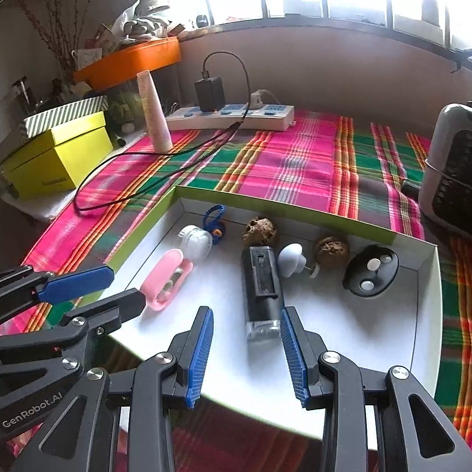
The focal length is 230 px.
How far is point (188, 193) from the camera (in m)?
0.217
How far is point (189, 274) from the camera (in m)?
0.192
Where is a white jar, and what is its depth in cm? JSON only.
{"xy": [196, 237], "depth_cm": 18.1}
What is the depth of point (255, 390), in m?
0.131
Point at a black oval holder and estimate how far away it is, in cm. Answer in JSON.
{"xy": [371, 271], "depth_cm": 15.1}
